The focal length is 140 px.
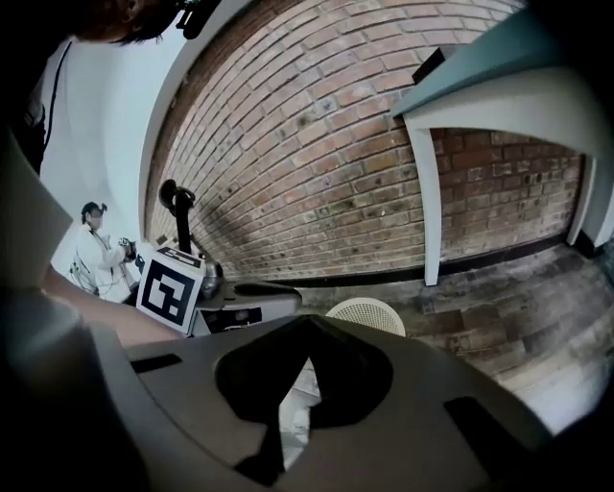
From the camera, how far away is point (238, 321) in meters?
0.148

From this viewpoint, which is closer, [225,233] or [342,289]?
[342,289]

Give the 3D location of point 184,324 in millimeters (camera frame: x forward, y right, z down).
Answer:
(102, -120, 76)

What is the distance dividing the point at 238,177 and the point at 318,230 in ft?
1.534

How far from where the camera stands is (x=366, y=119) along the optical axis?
0.354m

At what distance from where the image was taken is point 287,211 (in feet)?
2.194

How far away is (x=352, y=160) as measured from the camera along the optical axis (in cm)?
45.2

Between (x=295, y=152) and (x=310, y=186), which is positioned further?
(x=310, y=186)

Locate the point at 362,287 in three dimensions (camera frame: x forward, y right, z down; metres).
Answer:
(0.795, 0.300, 0.250)

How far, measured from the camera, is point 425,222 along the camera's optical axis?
17.95 inches

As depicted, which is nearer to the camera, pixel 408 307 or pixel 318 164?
pixel 318 164

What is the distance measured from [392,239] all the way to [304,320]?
611mm

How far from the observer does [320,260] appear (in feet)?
2.640

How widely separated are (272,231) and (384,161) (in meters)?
0.612

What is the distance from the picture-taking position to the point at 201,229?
1.024 metres

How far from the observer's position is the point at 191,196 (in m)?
0.652

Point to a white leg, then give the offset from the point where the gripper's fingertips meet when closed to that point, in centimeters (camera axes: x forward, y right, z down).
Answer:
(429,221), offset (32.1, 43.0, -13.5)

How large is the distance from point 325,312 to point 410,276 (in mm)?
498
